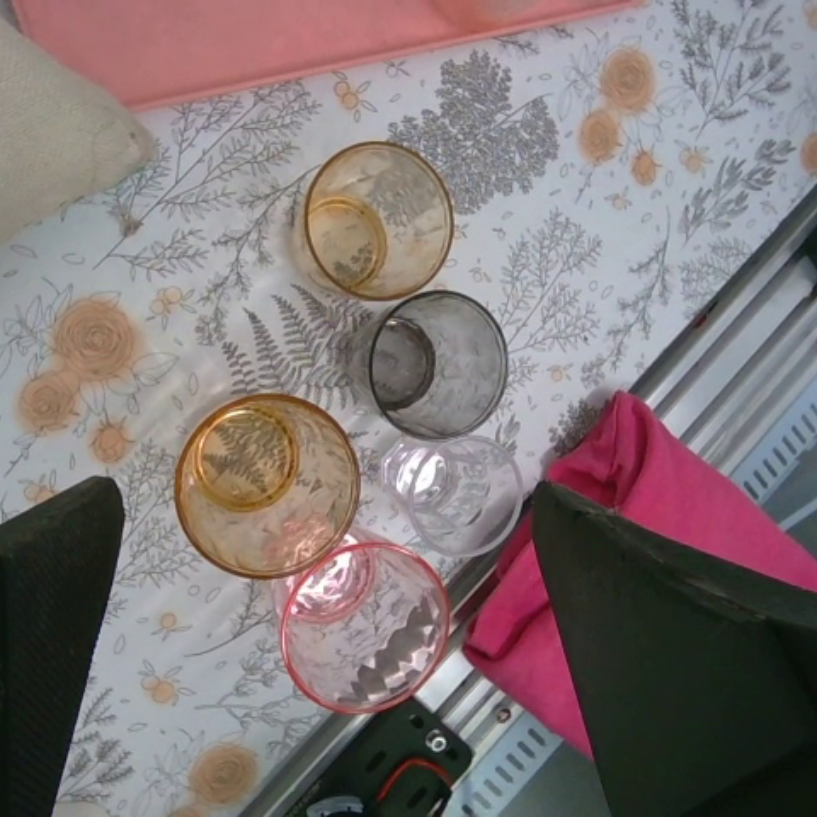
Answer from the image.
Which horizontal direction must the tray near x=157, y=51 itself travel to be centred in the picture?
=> right
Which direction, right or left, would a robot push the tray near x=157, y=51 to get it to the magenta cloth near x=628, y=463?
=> right
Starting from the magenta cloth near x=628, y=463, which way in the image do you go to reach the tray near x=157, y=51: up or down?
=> up
